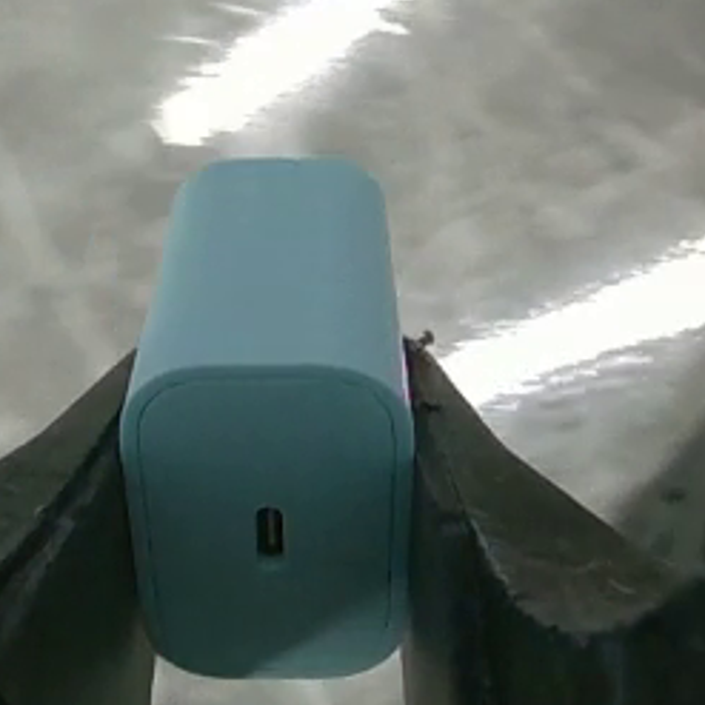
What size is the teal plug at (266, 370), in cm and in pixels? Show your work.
Real size ≈ 5.8 cm
Opposite edges: (266, 161), (266, 675)
Size in the image = 675 - 161 = 514 px
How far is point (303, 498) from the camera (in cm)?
10.8
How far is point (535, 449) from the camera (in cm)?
24.6
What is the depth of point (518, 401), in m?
0.24
